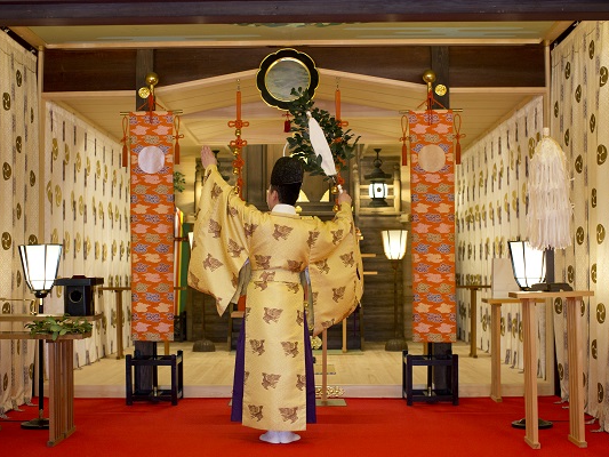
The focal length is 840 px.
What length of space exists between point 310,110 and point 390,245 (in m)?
4.58

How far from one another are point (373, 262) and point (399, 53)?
13.8 ft

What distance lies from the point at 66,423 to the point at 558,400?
348 cm

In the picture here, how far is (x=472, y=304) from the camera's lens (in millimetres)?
8507

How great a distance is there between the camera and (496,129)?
27.1 feet

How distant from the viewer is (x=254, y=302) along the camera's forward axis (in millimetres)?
4605

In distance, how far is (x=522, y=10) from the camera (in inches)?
142

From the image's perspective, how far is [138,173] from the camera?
19.8 ft

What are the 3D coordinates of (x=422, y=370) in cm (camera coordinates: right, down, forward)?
(101, 123, 722)

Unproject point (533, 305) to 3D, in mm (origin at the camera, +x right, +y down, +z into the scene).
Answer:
(1226, 414, 4502)

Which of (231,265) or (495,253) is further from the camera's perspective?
(495,253)

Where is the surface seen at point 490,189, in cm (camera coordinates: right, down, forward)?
(190, -40, 857)

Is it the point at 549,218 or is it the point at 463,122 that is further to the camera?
the point at 463,122

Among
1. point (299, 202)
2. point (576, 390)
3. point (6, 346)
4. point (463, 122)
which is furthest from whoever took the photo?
point (299, 202)

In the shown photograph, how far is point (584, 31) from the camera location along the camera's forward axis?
5.61 metres

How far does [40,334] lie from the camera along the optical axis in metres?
4.57

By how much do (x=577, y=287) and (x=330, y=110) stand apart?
8.70ft

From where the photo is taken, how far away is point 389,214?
10.2 metres

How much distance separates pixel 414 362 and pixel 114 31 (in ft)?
10.6

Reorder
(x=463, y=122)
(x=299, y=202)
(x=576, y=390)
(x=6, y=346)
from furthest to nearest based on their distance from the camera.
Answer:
(x=299, y=202), (x=463, y=122), (x=6, y=346), (x=576, y=390)

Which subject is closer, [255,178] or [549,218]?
[549,218]

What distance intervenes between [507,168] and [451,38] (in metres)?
1.87

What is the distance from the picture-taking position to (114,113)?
741 cm
